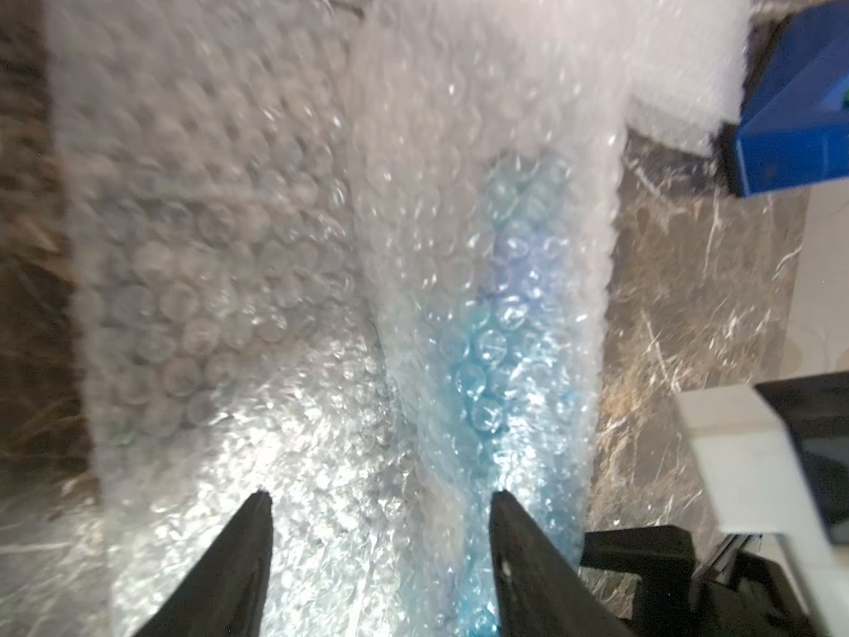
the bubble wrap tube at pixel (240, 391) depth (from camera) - 4.7 inches
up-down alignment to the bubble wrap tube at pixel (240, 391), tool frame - 0.4 inches up
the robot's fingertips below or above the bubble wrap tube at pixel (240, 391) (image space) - below
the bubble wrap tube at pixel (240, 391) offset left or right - 1.7 inches left
